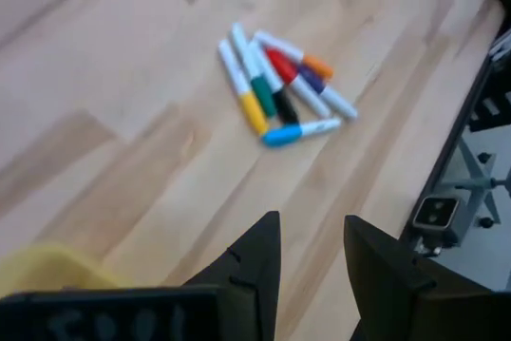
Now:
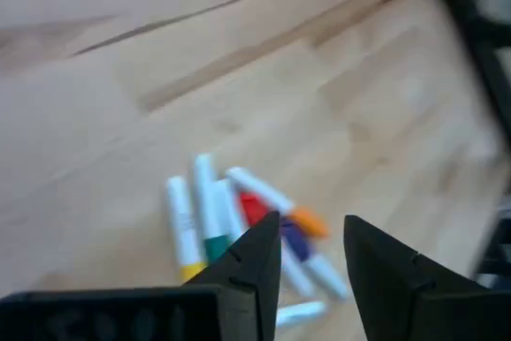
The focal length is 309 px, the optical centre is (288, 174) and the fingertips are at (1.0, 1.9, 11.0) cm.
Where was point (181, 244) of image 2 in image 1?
[236, 81]
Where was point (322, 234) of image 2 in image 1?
[330, 74]
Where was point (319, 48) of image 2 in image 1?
out of view
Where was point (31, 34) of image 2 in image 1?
out of view
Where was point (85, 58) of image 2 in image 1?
out of view
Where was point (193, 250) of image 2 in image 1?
[244, 85]
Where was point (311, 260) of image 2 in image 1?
[324, 91]
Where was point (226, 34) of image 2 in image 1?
out of view
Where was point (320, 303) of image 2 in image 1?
[336, 120]
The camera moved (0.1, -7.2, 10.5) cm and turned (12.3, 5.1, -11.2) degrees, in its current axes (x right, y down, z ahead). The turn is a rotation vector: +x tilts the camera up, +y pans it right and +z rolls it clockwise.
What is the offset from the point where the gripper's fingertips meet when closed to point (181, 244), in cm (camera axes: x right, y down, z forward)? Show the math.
In image 1: (236, 81)
Lens distortion: small
Without the rotation = (236, 81) rotated by (-12.3, -5.1, 11.2) degrees = (223, 138)
Parallax in y = 138 - 244 = -106 px
Pixels from centre = 138 - 174 = -36 px
Depth = (focal length * move down - pixels from centre * move ahead) / parallax = (309 * (-7.2) - (-36) * 10.5) / (-106) = (-2224.8 - (-378)) / (-106) = -1846.8 / (-106) = 17.4 cm
Right of the camera = (x - centre x) * depth / focal length = (181 - 288) * 17.4 / 309 = -6.0 cm
Down from the camera = (y - centre y) * depth / focal length = (244 - 174) * 17.4 / 309 = 3.9 cm
From the fingertips = (right, down, depth) - fingertips = (-6.0, 3.9, 17.4) - (1.0, 1.9, 11.0) = (-7.0, 2.0, 6.4) cm
Would the fingertips close on that exact spot? no
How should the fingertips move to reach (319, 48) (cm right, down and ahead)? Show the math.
In image 1: out of view, so can't triangulate
Depth: about 27.2 cm
Right of the camera = (x - centre x) * depth / focal length = (319 - 288) * 27.2 / 309 = 2.7 cm
Down from the camera = (y - centre y) * depth / focal length = (48 - 174) * 27.2 / 309 = -11.1 cm
From the fingertips = (right, down, depth) - fingertips = (2.7, -11.1, 27.2) - (1.0, 1.9, 11.0) = (1.7, -13.0, 16.2) cm
Would the fingertips close on that exact spot? no
